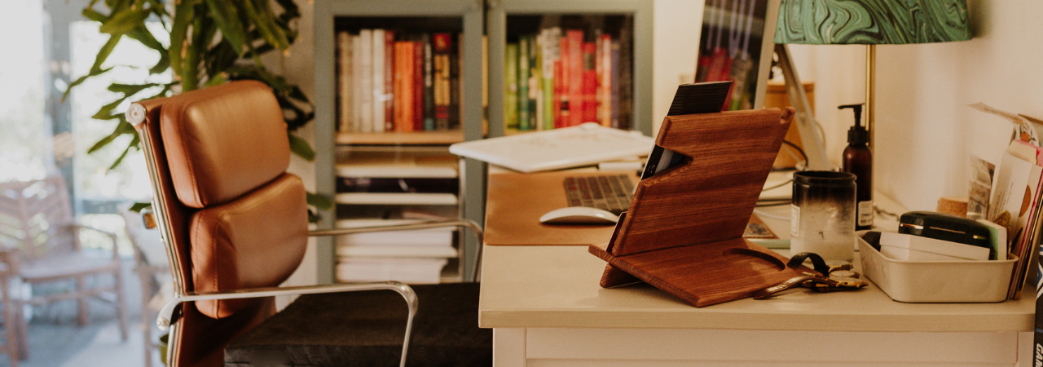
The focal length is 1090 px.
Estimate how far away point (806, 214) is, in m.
1.36
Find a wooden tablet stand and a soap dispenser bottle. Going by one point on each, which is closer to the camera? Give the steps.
Wooden tablet stand: pixel (702, 212), depth ≈ 129.6 cm
Soap dispenser bottle: pixel (860, 168), depth ≈ 147.5 cm
Compare the depths: 129.6 < 147.5
Answer: wooden tablet stand
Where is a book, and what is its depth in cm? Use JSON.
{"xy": [397, 198], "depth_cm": 270.3}
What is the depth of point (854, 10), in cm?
143.7
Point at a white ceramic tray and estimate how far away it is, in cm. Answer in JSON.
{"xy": [938, 278], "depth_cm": 119.9}
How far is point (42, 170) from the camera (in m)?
3.37
